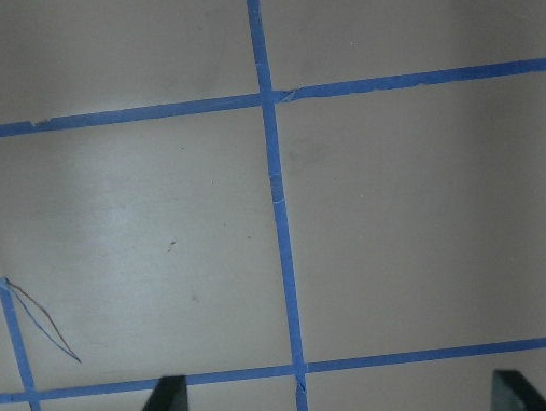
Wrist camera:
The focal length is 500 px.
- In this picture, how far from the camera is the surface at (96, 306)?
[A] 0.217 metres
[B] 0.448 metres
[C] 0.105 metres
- B
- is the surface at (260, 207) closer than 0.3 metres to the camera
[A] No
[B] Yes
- A
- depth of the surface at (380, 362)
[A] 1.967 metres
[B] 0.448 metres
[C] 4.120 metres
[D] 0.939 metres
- B
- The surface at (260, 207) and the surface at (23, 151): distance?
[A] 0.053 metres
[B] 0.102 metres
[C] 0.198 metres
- C
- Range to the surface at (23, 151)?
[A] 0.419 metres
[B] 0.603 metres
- A
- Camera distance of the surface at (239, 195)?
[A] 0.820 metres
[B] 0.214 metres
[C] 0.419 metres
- C
